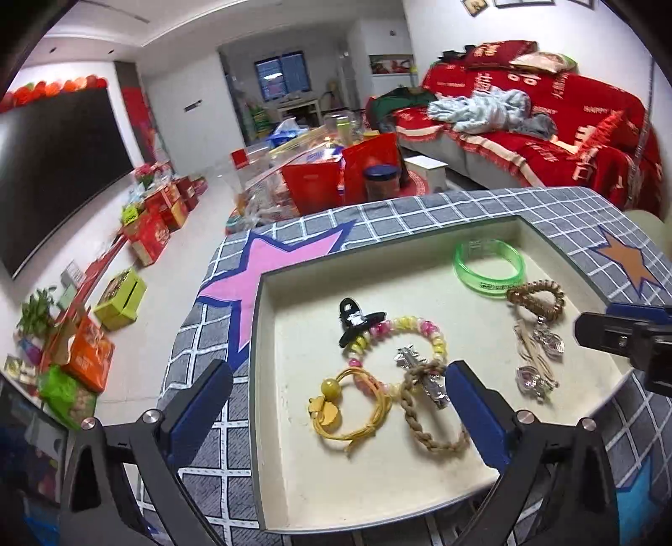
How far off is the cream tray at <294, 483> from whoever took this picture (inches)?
Depth: 5.0 inches.
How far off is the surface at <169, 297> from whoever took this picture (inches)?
Depth: 50.3 inches.
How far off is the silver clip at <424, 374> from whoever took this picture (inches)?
Depth: 5.8 inches.
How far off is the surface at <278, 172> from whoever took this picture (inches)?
Depth: 26.1 inches.
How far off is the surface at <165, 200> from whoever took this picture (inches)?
Depth: 72.0 inches.
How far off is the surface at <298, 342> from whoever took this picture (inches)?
Depth: 8.3 inches.
